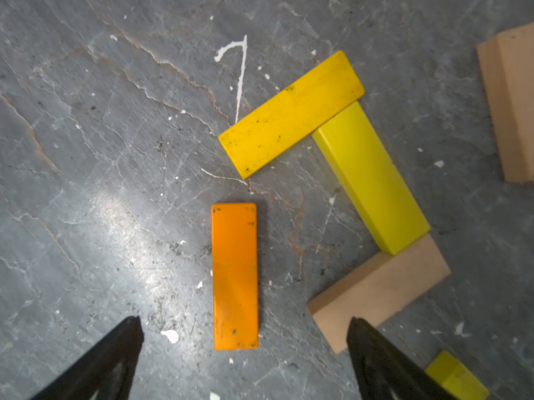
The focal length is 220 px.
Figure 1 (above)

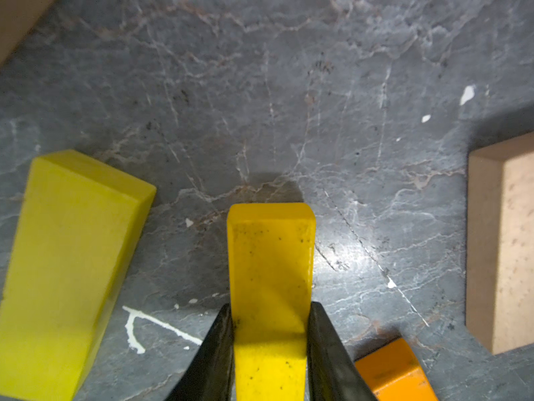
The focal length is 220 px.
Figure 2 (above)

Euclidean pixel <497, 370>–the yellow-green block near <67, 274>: 22 cm
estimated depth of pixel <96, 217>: 7 cm
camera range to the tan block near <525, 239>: 8 cm
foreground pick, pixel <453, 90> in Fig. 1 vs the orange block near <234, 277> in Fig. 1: The orange block near <234, 277> in Fig. 1
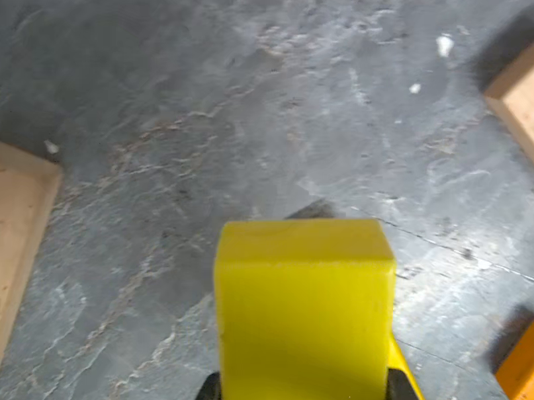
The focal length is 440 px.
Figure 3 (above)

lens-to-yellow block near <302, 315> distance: 7 cm
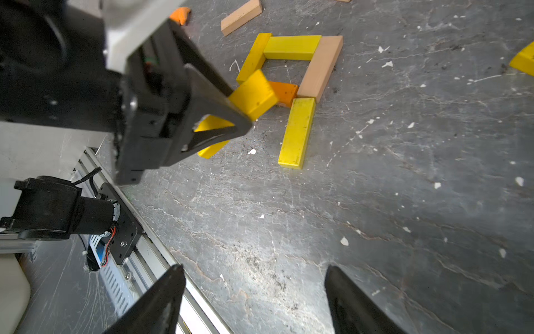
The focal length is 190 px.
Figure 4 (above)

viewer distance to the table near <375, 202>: 19 cm
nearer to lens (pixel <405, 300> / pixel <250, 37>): Pixel <405, 300>
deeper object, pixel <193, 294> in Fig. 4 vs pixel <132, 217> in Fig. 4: Pixel <132, 217> in Fig. 4
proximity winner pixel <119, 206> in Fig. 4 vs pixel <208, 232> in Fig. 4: Pixel <208, 232> in Fig. 4
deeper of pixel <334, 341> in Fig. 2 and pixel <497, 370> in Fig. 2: Pixel <497, 370> in Fig. 2
